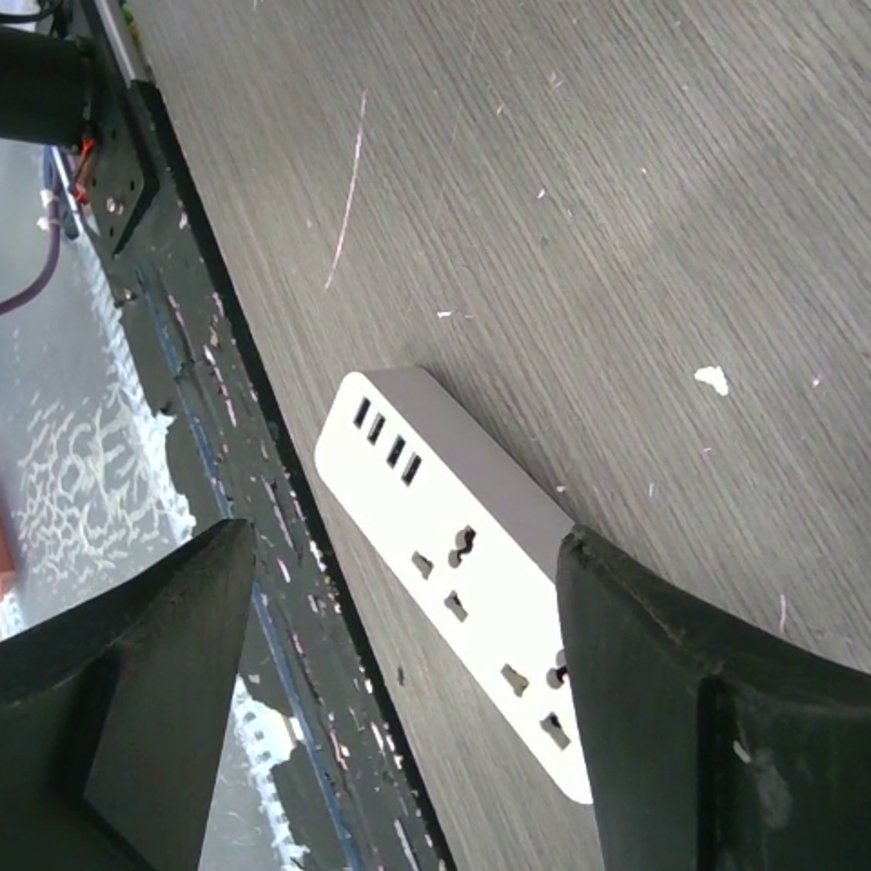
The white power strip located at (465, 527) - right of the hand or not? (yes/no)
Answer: yes
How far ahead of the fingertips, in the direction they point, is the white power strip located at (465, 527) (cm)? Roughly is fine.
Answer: 6 cm
